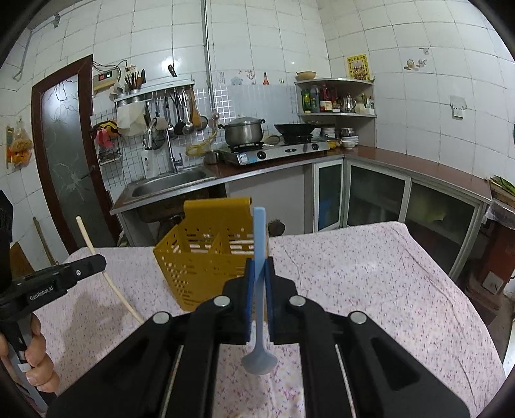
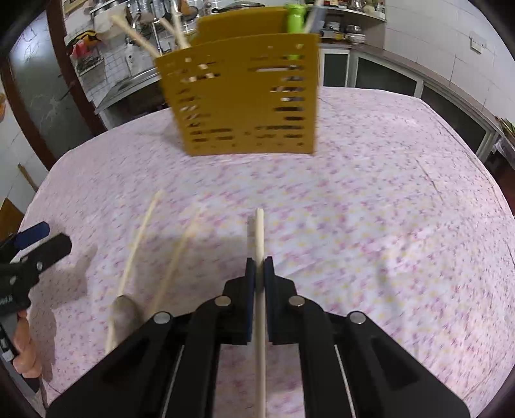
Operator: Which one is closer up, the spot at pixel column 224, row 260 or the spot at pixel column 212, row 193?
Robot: The spot at pixel column 224, row 260
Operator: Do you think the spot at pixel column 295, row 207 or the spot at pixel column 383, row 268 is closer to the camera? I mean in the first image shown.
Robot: The spot at pixel column 383, row 268
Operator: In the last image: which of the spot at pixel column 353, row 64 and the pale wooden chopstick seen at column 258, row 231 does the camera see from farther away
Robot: The spot at pixel column 353, row 64
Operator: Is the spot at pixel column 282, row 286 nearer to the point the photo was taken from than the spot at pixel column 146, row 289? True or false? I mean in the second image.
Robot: True
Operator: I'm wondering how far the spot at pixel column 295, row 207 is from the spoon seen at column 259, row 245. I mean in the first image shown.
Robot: 1.29 meters
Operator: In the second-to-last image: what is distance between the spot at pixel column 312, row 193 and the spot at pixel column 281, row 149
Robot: 0.38 meters
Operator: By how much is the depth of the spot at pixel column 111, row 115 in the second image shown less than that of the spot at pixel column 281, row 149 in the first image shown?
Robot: 0.56 meters
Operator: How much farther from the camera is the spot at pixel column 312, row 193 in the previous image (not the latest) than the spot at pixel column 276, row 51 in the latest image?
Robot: 1.20 meters
